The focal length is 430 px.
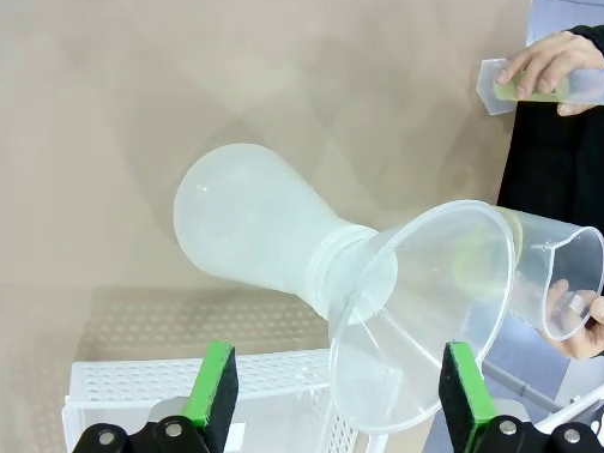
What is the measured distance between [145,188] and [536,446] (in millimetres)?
287

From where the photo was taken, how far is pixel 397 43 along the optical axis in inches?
14.80

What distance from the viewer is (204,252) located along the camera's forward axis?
1.020 feet

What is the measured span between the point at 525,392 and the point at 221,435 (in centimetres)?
214.6

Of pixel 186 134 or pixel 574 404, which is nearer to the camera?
pixel 186 134

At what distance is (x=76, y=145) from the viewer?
0.887 feet

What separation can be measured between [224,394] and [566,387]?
137.72 inches

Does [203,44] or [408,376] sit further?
[203,44]

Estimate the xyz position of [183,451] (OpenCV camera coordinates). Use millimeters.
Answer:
(-27, 49, 85)

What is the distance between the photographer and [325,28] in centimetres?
33.9

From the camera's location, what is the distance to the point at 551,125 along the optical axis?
1.545ft

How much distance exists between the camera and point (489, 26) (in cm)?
42.9

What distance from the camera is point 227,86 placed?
313 millimetres

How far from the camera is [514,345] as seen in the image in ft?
7.306

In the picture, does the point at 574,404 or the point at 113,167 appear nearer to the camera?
the point at 113,167

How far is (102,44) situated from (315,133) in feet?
0.606

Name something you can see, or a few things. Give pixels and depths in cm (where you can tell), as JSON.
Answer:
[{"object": "funnel", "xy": [423, 315], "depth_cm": 17.8}, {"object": "clear beaker", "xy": [555, 276]}]

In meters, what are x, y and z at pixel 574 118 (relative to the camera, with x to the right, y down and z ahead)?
(0.338, -0.141, 0.456)
